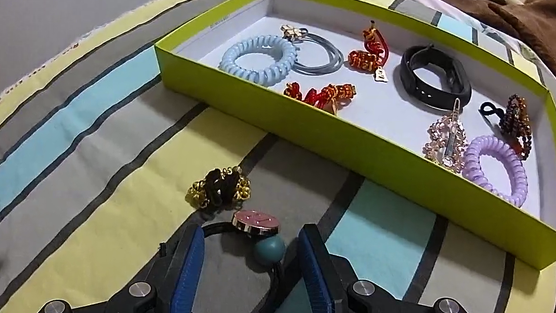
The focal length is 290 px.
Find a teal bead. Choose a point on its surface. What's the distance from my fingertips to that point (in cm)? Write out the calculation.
Where the fingertips would meet: pixel (251, 240), depth ≈ 12.9 cm
Teal bead: pixel (270, 249), depth ≈ 11.2 cm
Ahead = object depth − fingertip depth = 11.2 − 12.9 = -1.7 cm
Right of the fingertips ≈ 0.8 cm
Down from the fingertips ≈ -0.1 cm
Distance = √(ahead² + right² + down²) = √((-1.7)² + 0.8² + (-0.1)²) = 1.9 cm
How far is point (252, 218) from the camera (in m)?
0.122
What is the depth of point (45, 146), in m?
0.170
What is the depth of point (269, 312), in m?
0.105
